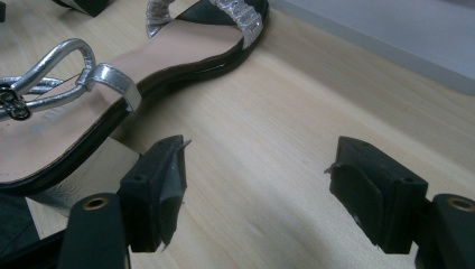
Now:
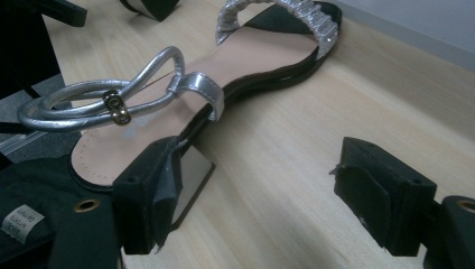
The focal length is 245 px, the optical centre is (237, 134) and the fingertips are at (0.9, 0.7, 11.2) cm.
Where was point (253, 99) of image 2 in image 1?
[185, 90]
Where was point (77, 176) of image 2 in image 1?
out of view
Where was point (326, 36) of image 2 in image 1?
[248, 26]
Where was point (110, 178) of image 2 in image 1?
[13, 175]
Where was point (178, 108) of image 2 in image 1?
[94, 101]
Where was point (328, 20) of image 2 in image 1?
[251, 11]
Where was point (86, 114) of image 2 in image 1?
out of view
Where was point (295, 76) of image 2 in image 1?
[223, 66]
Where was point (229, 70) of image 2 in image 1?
[155, 61]
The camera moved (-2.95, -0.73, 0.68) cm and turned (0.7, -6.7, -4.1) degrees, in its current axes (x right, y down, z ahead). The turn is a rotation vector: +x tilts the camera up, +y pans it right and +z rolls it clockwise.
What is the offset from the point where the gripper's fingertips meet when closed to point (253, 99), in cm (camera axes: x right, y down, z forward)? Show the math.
Same point in image 1: (185, 90)
Lens distortion: small
Corrected for the turn = (185, 90) rotated by (-0.7, 6.7, 4.1) degrees = (217, 91)
Disparity in x = 217 − 253 = -36 px
Pixels from centre = 217 − 237 = -20 px
Depth = (focal length × move right − pixels from centre × move ahead) ÷ disparity = (245 × (-2.95) − (-20) × 0.68) ÷ (-36) = (-722.75 − (-13.6)) ÷ (-36) = -709.15 ÷ (-36) = 19.7 cm
Right of the camera = (x − centre x) × depth ÷ focal length = (253 − 237) × 19.7 ÷ 245 = 1.3 cm
Down from the camera = (y − centre y) × depth ÷ focal length = (99 − 134) × 19.7 ÷ 245 = -2.8 cm
Offset = (right, down, depth) − fingertips = (1.3, -2.8, 19.7) − (0.9, 0.7, 11.2) = (0.4, -3.5, 8.5) cm
Between the fingers? no
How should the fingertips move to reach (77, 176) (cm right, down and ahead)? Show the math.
Same point in image 1: out of view, so can't triangulate
Depth ≈ 11.5 cm
Right of the camera = (x − centre x) × depth ÷ focal length = (77 − 237) × 11.5 ÷ 245 = -7.5 cm
Down from the camera = (y − centre y) × depth ÷ focal length = (176 − 134) × 11.5 ÷ 245 = 2.0 cm
Offset = (right, down, depth) − fingertips = (-7.5, 2.0, 11.5) − (0.9, 0.7, 11.2) = (-8.4, 1.3, 0.3) cm
Between the fingers? no
